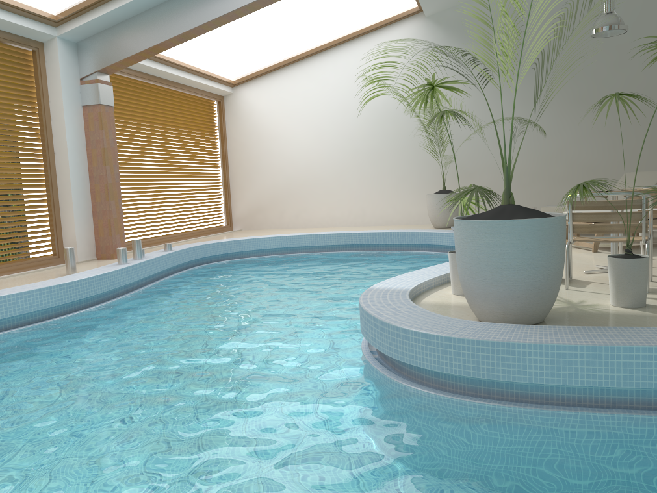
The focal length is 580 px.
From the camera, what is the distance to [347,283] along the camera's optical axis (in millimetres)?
6748

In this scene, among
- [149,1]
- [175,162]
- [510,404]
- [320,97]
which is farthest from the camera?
[320,97]

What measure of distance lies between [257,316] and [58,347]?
5.39 feet

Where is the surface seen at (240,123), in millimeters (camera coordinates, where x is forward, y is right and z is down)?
(12828, -1967, -2749)

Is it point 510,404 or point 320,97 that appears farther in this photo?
point 320,97

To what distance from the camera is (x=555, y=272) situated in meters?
3.31

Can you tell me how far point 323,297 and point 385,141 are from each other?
667 cm

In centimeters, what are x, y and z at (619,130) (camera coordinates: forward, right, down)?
(1072, 542, -217)

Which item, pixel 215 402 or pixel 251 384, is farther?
pixel 251 384

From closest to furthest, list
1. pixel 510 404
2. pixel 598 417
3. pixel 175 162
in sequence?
pixel 598 417 < pixel 510 404 < pixel 175 162

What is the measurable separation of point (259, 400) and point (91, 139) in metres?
6.30

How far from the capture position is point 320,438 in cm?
263

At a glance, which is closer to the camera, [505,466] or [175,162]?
[505,466]

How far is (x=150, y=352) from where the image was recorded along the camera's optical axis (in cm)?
422

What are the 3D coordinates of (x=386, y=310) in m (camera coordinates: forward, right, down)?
(3.65, 0.37, 0.41)

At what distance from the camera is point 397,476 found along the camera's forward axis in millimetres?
2249

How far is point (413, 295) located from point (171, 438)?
2240mm

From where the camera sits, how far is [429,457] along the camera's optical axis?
2389mm

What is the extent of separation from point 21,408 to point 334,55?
10.3 meters

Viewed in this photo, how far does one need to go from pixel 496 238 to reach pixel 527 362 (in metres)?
0.76

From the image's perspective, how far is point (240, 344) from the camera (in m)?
4.31

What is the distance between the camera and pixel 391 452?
2451mm

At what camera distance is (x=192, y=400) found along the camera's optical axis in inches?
126
